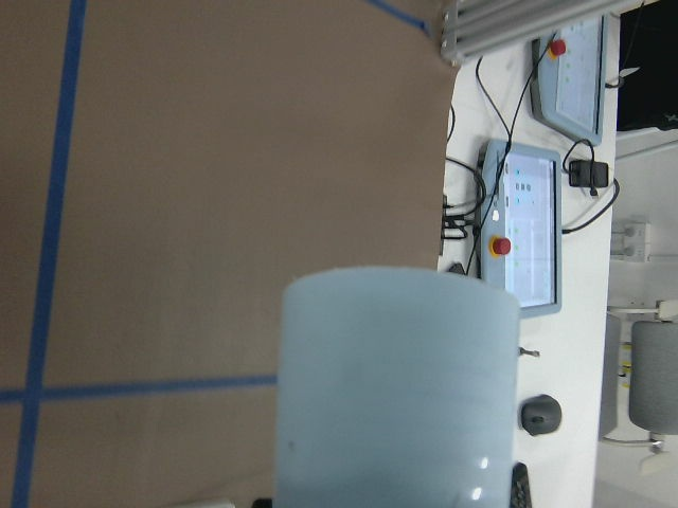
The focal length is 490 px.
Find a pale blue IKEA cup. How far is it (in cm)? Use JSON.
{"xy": [398, 357], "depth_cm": 10.3}
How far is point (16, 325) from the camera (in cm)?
32.3
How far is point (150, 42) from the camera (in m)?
0.374
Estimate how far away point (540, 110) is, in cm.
87.2
